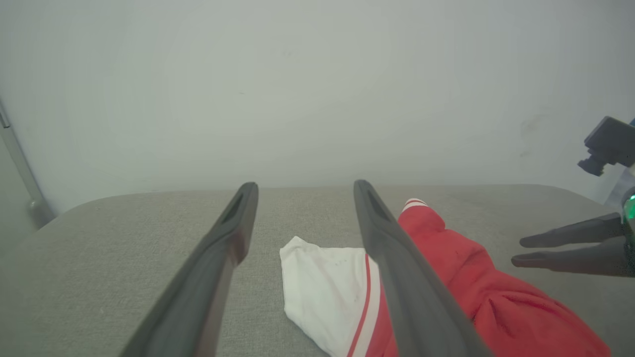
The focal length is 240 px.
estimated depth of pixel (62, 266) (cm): 27.7
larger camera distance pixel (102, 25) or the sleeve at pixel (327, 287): pixel (102, 25)
